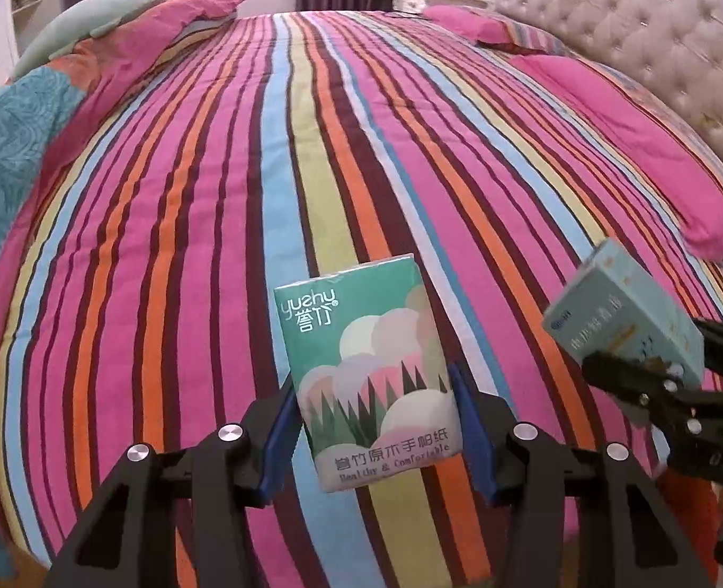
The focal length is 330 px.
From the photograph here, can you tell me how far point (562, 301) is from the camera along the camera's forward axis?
129 millimetres

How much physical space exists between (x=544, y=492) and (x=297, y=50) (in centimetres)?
76.6

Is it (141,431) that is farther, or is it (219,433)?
(141,431)

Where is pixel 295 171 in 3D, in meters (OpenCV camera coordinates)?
(-0.063, -0.116, 0.291)

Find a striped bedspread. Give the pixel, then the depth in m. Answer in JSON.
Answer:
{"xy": [251, 225], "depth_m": 0.250}

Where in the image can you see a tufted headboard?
(669, 55)

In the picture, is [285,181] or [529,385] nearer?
[529,385]

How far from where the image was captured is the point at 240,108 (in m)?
0.364

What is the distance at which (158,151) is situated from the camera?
1.018 ft

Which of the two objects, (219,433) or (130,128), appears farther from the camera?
(130,128)

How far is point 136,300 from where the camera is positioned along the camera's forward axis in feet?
0.675

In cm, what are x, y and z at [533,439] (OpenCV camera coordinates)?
(4.3, 3.7, 6.7)

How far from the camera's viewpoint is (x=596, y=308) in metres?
0.117

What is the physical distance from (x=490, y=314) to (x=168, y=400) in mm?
224

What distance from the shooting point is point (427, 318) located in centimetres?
10.1

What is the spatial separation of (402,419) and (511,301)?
17.2cm

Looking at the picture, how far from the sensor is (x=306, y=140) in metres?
0.321

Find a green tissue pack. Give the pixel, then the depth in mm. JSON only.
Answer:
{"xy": [370, 368], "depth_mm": 94}

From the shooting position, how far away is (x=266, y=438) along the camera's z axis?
78 millimetres

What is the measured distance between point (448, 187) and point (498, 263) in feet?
0.309
